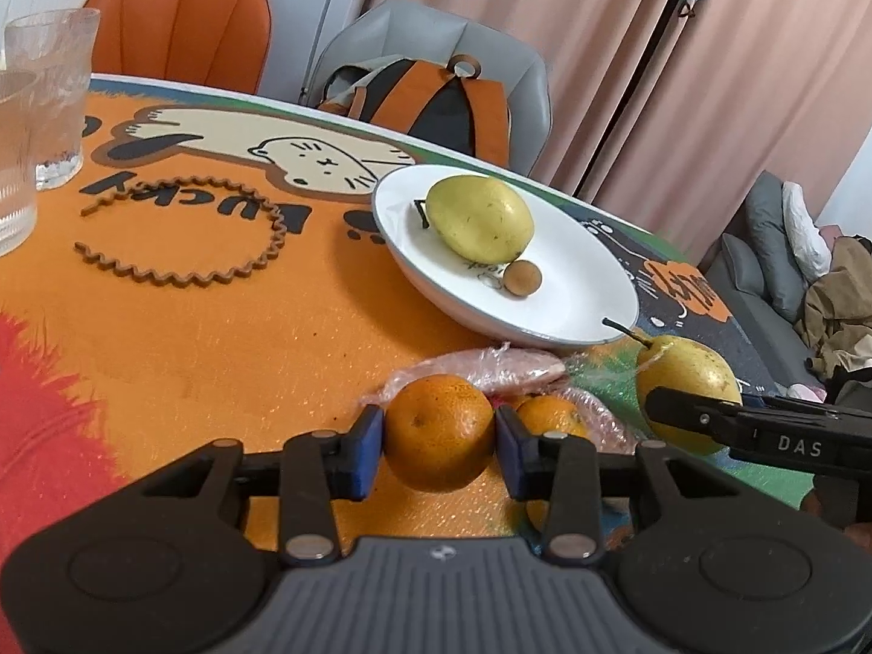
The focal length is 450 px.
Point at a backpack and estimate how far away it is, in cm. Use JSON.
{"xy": [430, 103], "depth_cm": 73.4}
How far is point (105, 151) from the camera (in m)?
0.286
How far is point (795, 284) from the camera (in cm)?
159.8
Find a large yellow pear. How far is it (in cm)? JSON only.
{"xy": [480, 217], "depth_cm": 29.7}
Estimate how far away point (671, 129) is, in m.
1.507
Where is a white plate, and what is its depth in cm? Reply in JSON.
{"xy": [584, 288], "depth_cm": 34.6}
